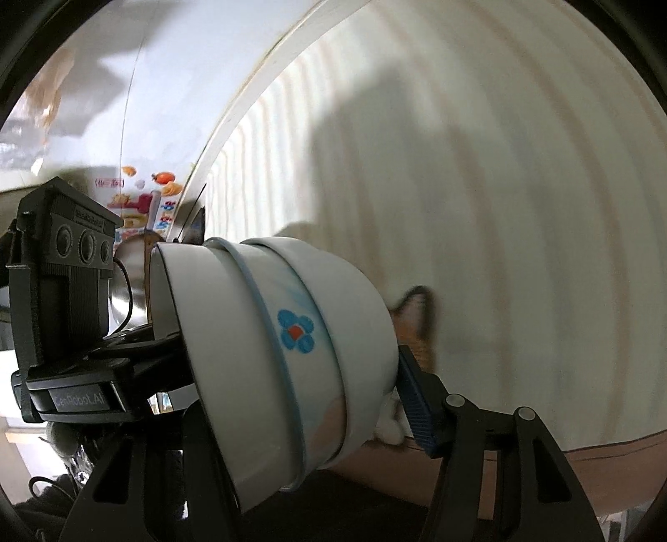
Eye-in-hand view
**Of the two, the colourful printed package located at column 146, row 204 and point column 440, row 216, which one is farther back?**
That's the colourful printed package located at column 146, row 204.

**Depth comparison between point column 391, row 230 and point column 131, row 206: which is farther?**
It would be point column 131, row 206.

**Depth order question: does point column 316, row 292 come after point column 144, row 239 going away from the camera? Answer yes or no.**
No.

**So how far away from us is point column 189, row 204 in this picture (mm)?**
613 mm, roughly.

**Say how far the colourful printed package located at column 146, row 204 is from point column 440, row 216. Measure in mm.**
About 747 mm, straight-line.

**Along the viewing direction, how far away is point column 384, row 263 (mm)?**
The depth is 188 mm.

